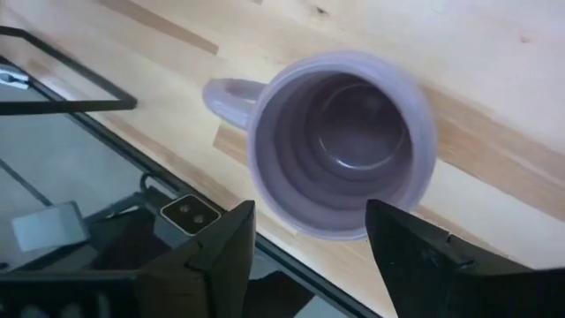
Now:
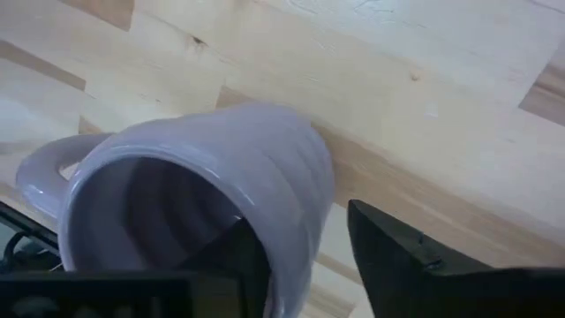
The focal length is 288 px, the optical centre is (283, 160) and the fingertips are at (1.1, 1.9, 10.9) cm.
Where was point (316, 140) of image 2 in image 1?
[423, 94]
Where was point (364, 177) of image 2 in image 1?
[463, 132]
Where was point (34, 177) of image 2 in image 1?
[216, 96]
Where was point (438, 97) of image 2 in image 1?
[548, 58]
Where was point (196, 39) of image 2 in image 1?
[319, 10]
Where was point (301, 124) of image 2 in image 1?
[411, 80]
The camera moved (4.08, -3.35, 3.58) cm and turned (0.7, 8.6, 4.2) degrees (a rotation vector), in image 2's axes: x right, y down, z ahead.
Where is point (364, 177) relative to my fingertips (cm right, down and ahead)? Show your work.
Same point in image 1: (463, 132)
Lens distortion: small
Without the rotation = (463, 132) rotated by (-0.7, -8.6, -4.2) degrees = (405, 127)
Parallax in y = 127 - 177 = -50 px
Pixels from centre = 127 - 160 = -33 px
Depth = (focal length * move down - pixels from centre * move ahead) / parallax = (288 * (-3.35) - (-33) * 3.58) / (-50) = (-964.8 - (-118.14)) / (-50) = -846.66 / (-50) = 16.9 cm
Right of the camera = (x - centre x) * depth / focal length = (364 - 283) * 16.9 / 288 = 4.8 cm
Down from the camera = (y - centre y) * depth / focal length = (177 - 160) * 16.9 / 288 = 1.0 cm
From the fingertips = (right, down, depth) - fingertips = (4.8, 1.0, 16.9) - (1.1, 1.9, 10.9) = (3.7, -0.9, 6.0) cm
Between the fingers? no
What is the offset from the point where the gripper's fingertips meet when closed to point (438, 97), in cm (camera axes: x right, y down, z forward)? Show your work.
Same point in image 1: (548, 58)
Lens distortion: small
Without the rotation = (548, 58) rotated by (-0.7, -8.6, -4.2) degrees = (470, 57)
Parallax in y = 57 - 97 = -40 px
Pixels from centre = 57 - 160 = -103 px
Depth = (focal length * move down - pixels from centre * move ahead) / parallax = (288 * (-3.35) - (-103) * 3.58) / (-40) = (-964.8 - (-368.74)) / (-40) = -596.06 / (-40) = 14.9 cm
Right of the camera = (x - centre x) * depth / focal length = (438 - 283) * 14.9 / 288 = 8.0 cm
Down from the camera = (y - centre y) * depth / focal length = (97 - 160) * 14.9 / 288 = -3.3 cm
From the fingertips = (right, down, depth) - fingertips = (8.0, -3.3, 14.9) - (1.1, 1.9, 10.9) = (6.9, -5.2, 4.0) cm
Between the fingers? no
